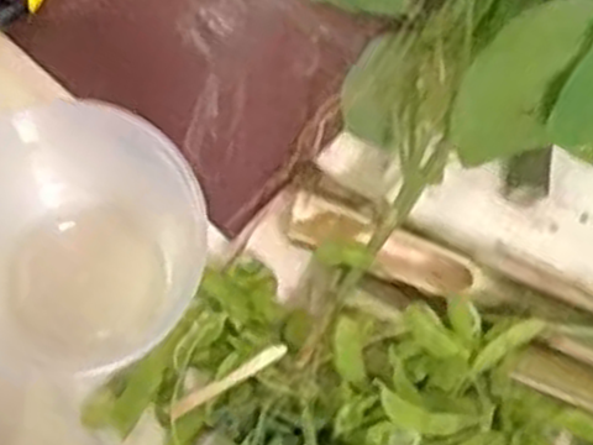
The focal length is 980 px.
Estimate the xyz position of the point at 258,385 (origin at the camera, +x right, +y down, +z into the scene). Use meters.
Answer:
(-0.017, 0.073, 0.439)

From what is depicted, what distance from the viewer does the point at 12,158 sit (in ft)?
1.29

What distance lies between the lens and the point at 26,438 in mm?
420

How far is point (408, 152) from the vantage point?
0.47 m

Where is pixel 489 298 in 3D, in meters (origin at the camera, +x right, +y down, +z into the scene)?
(0.084, 0.034, 0.440)

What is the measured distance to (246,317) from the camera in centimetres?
44.0

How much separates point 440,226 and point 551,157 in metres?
0.06

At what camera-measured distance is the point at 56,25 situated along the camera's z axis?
49.4 cm

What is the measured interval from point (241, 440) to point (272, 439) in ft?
0.05

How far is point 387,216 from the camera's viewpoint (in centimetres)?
44.3

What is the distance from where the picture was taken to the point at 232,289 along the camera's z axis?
0.44m

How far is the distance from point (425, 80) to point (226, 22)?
0.349 ft

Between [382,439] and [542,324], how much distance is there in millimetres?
86

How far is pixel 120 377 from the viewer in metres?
0.43

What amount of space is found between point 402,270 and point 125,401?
141 millimetres

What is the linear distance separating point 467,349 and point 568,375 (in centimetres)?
4.7

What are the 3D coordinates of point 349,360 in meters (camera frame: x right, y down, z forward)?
(0.023, 0.060, 0.430)

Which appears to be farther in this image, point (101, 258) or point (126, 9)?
point (126, 9)

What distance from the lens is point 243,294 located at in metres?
0.44
